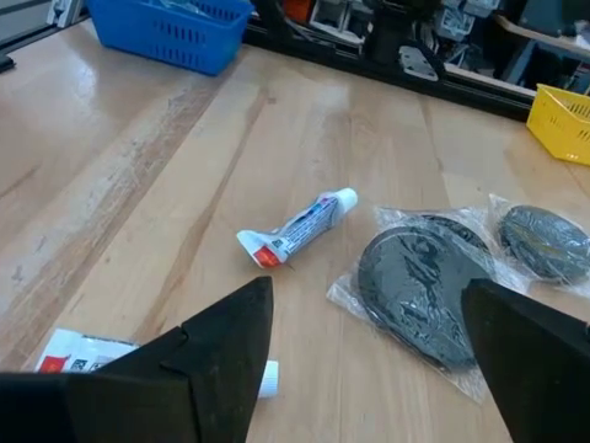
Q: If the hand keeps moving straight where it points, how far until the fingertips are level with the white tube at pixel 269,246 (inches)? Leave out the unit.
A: 4.8
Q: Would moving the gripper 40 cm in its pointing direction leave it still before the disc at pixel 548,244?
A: no
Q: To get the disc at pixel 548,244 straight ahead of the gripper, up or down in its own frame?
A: down
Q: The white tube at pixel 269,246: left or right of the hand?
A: left
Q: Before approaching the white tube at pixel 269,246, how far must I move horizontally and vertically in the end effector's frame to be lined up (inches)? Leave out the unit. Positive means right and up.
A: -1.8, -1.6
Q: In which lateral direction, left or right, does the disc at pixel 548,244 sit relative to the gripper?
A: right
